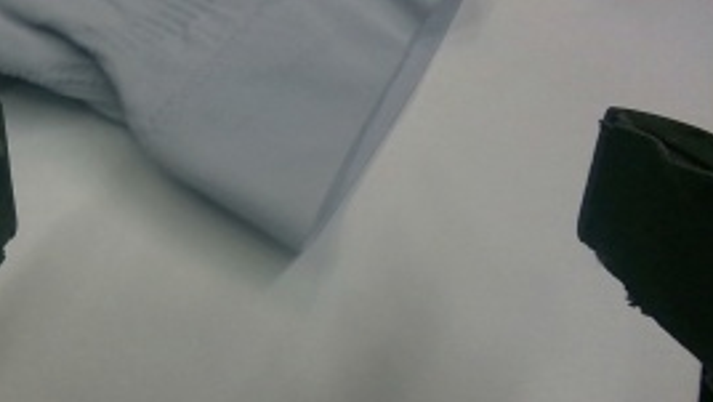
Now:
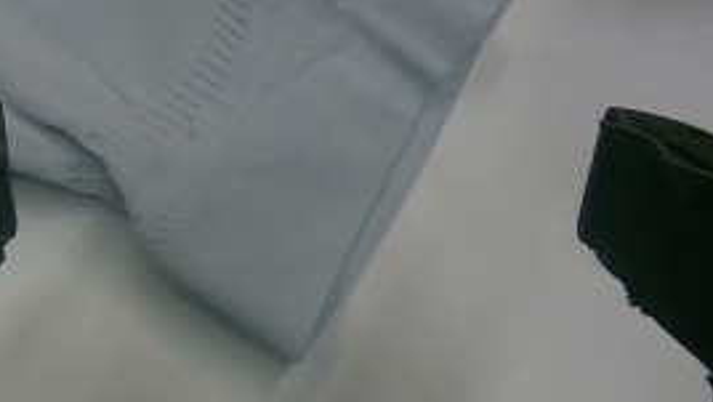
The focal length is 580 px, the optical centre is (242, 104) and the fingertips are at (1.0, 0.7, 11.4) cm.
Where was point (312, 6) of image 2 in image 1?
out of view
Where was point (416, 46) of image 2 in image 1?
out of view
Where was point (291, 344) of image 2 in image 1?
[291, 236]
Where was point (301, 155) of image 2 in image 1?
[298, 66]
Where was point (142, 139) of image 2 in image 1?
[136, 40]
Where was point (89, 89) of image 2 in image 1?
out of view
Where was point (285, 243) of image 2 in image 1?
[284, 142]
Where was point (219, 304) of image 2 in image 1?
[218, 194]
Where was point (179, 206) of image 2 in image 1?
[177, 100]
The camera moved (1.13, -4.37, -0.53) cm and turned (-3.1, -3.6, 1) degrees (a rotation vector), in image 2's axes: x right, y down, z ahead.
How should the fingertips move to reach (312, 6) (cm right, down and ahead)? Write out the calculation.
In image 1: out of view, so can't triangulate
Estimated depth ~ 23.7 cm
Right of the camera = (x - centre x) * depth / focal length = (312 - 242) * 23.7 / 580 = 2.9 cm
Down from the camera = (y - centre y) * depth / focal length = (6 - 104) * 23.7 / 580 = -4.0 cm
From the fingertips = (right, down, depth) - fingertips = (2.9, -4.0, 23.7) - (1.0, 0.7, 11.4) = (1.9, -4.7, 12.3) cm
Between the fingers? no
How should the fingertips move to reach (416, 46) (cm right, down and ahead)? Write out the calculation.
In image 1: out of view, so can't triangulate
Estimated depth ~ 23.4 cm
Right of the camera = (x - centre x) * depth / focal length = (416 - 242) * 23.4 / 580 = 7.0 cm
Down from the camera = (y - centre y) * depth / focal length = (46 - 104) * 23.4 / 580 = -2.3 cm
From the fingertips = (right, down, depth) - fingertips = (7.0, -2.3, 23.4) - (1.0, 0.7, 11.4) = (6.0, -3.0, 12.0) cm
Between the fingers? no
